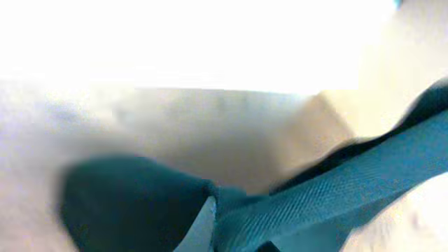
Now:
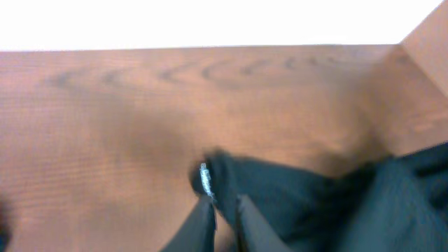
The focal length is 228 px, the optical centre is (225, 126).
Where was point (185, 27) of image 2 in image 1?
[99, 54]
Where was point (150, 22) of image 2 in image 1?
[48, 42]
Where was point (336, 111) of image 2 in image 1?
[270, 157]
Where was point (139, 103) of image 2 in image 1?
[12, 151]
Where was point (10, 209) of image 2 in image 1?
out of view
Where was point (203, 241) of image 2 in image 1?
on the gripper
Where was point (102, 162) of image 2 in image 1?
out of view
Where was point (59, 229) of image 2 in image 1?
out of view
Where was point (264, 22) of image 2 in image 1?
[197, 59]
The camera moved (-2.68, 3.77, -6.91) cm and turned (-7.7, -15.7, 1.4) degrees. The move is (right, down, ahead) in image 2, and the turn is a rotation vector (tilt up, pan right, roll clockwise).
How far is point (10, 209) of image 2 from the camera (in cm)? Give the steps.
In image 1: out of view, so can't triangulate
Depth ≈ 30.4 cm
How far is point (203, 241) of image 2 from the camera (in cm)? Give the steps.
In image 1: it moves with the camera, so can't triangulate
Depth ≈ 6.7 cm
